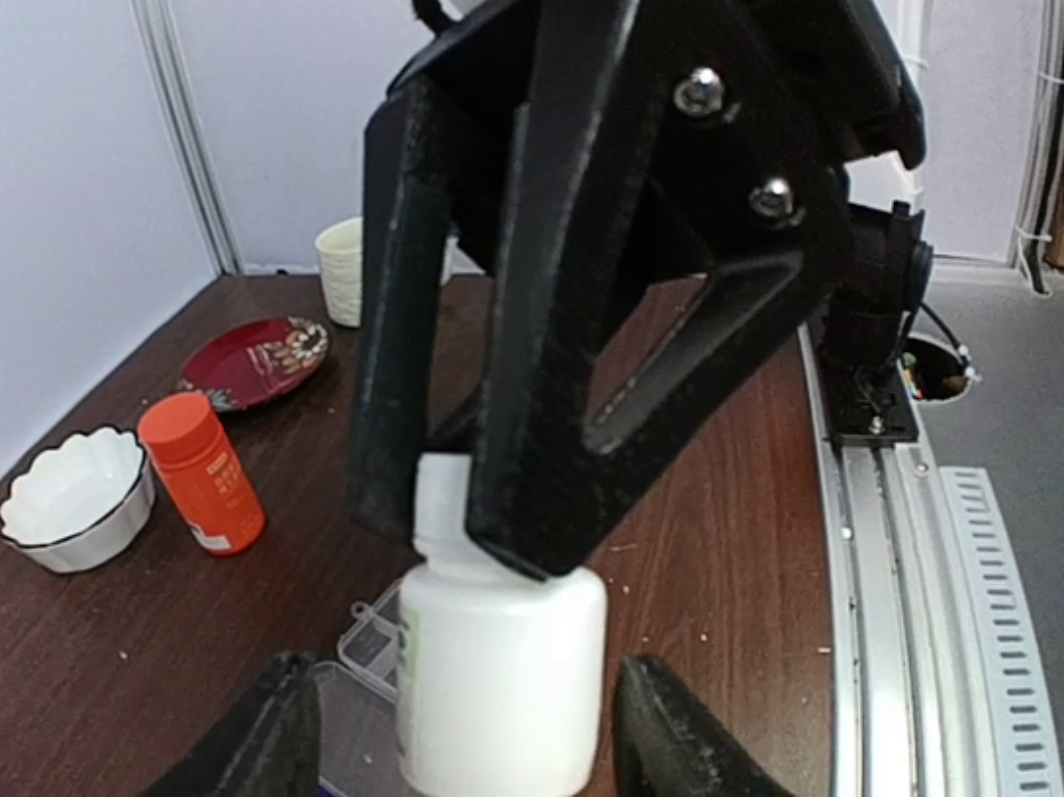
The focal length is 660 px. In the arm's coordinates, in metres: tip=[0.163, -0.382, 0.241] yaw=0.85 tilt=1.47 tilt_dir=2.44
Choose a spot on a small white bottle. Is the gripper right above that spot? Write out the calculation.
Small white bottle: at (502, 649)
Going straight down, the gripper lands at: (468, 688)
Error right in the picture: about 0.009 m
Error up in the picture: about -0.010 m, after correcting for the viewing angle (in raw pixels, the point is above the landing spot)
Picture right, in the arm's axes = (cos(yaw), sin(yaw)) = (cos(0.85), sin(0.85)) = (0.660, 0.751)
Picture up, in the arm's axes = (-sin(yaw), cos(yaw)) = (-0.751, 0.660)
Move = error right * picture right + error up * picture up = 0.009 * (0.660, 0.751) + (-0.010) * (-0.751, 0.660) = (0.013, 0.000) m
Target = tip + move = (0.163, -0.382) + (0.013, 0.000) = (0.176, -0.382) m
Distance to move = sqrt(0.013^2 + 0.000^2) = 0.013 m
Lined up (within 0.02 m)? 0.013 < 0.02, so yes
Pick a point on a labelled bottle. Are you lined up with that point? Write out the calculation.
Labelled bottle: at (183, 435)
Going straight down, the gripper lands at: (468, 688)
Error right in the picture: about -0.193 m
Error up in the picture: about 0.241 m
Picture right, in the arm's axes = (cos(yaw), sin(yaw)) = (cos(0.85), sin(0.85)) = (0.660, 0.751)
Picture up, in the arm's axes = (-sin(yaw), cos(yaw)) = (-0.751, 0.660)
Move = error right * picture right + error up * picture up = -0.193 * (0.660, 0.751) + 0.241 * (-0.751, 0.660) = (-0.308, 0.014) m
Target = tip + move = (0.163, -0.382) + (-0.308, 0.014) = (-0.145, -0.368) m
Distance to move = sqrt((-0.308)^2 + 0.014^2) = 0.308 m
Lined up (within 0.02 m)? 0.308 >= 0.02, so no
